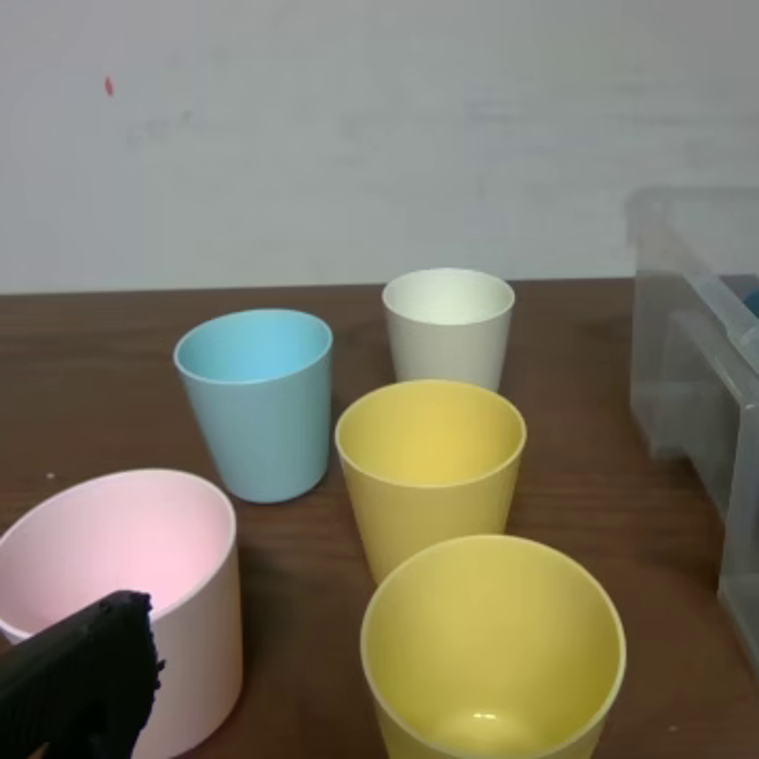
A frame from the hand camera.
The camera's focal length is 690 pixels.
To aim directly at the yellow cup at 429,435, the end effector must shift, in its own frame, down.
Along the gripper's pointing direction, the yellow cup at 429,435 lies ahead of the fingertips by 206 mm.
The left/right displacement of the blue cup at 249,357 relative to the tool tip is 119 mm left.
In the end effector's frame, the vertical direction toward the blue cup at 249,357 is down.
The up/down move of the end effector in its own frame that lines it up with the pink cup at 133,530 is 95 mm down.
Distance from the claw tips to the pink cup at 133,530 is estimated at 211 mm.
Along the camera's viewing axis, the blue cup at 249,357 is 374 mm out.
